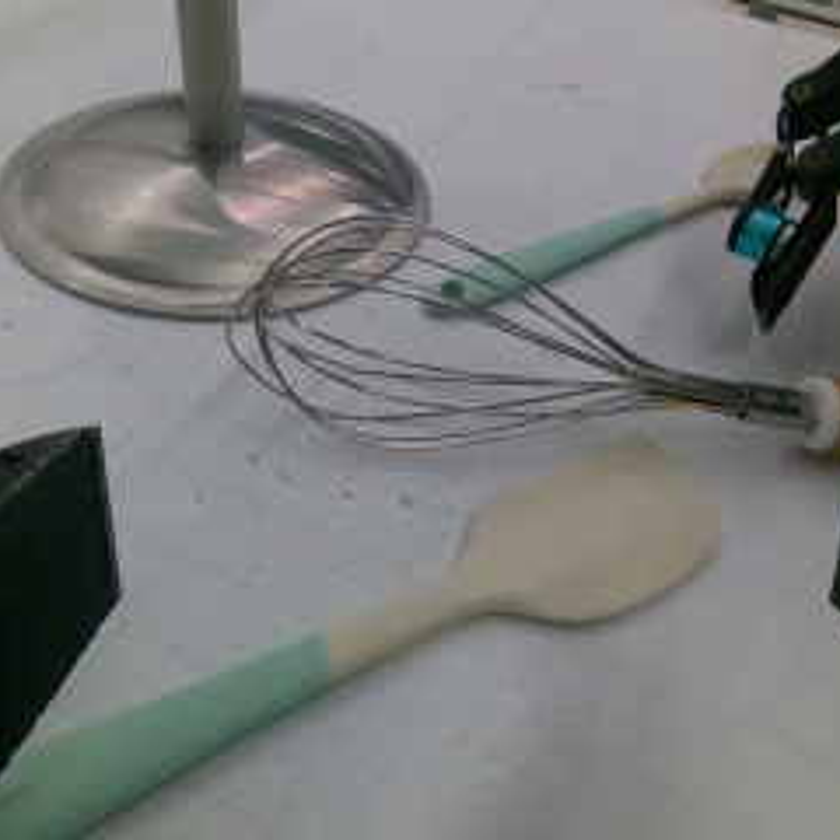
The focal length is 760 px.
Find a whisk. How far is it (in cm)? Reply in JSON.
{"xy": [397, 393], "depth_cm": 21.2}
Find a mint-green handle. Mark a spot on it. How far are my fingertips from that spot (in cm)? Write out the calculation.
Where the fingertips would meet: at (463, 469), depth ≈ 11.4 cm
Mint-green handle: at (82, 775), depth ≈ 13.4 cm
Ahead = object depth − fingertip depth = 13.4 − 11.4 = 2.0 cm
Right of the fingertips ≈ -6.6 cm
Down from the fingertips ≈ 5.6 cm
Total distance = √(ahead² + right² + down²) = √(2.0² + (-6.6)² + 5.6²) = 8.9 cm
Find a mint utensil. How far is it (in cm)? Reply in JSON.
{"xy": [586, 533], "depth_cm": 18.5}
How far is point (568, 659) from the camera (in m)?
0.162
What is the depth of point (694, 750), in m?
0.151
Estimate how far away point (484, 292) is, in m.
0.241
